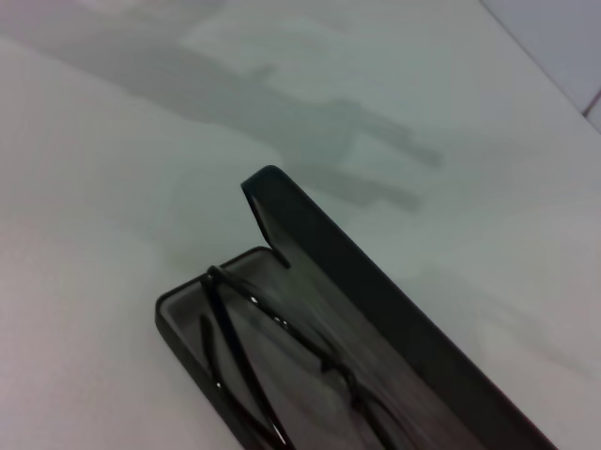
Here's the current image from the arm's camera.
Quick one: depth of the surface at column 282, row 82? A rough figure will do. Roughly 37 centimetres.
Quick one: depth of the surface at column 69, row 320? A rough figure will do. Roughly 24 centimetres.
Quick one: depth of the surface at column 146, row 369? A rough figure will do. Roughly 23 centimetres.
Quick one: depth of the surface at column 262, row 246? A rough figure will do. Roughly 28 centimetres.
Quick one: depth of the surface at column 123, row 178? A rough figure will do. Roughly 29 centimetres.
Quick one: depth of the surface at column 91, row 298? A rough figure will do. Roughly 24 centimetres.
